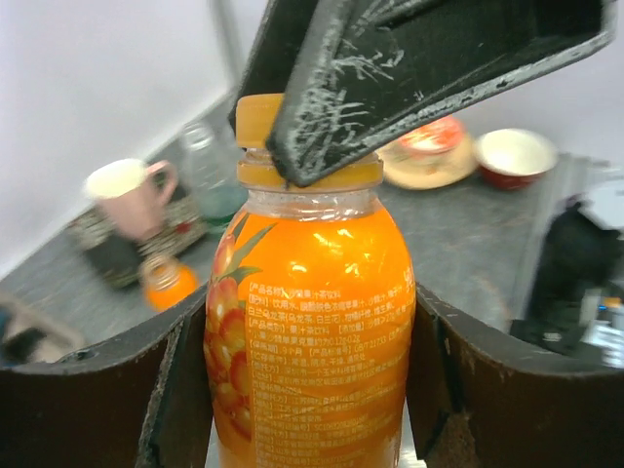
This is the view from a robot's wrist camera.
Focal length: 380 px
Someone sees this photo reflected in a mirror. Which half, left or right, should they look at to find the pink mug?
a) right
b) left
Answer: a
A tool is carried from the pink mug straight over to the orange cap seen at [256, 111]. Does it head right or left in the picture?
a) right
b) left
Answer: a
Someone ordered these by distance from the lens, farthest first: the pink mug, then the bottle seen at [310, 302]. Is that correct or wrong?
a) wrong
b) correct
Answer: b
